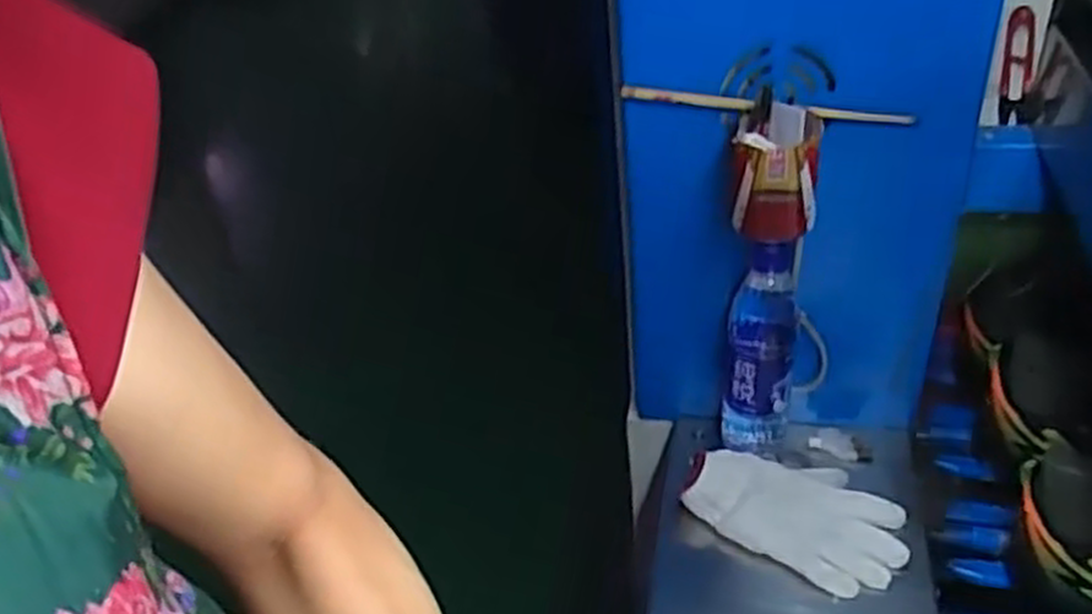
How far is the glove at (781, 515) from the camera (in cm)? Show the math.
Edge pixels: (702, 460), (905, 567)
Actual size ~ 20.7 cm
Size in pixels = sqrt((905 - 702)**2 + (567 - 460)**2) = 229 px
Focal length ~ 910 px
Depth = focal length * actual size / size in pixels = 910 * 20.7 / 229 = 82.3 cm
